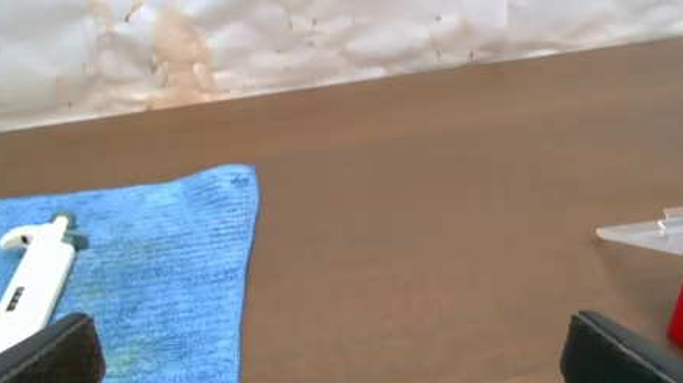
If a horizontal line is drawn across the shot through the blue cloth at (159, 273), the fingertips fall below it.
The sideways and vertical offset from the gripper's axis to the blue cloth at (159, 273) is 0.13 m left and 0.16 m down.
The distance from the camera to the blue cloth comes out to 0.36 m.
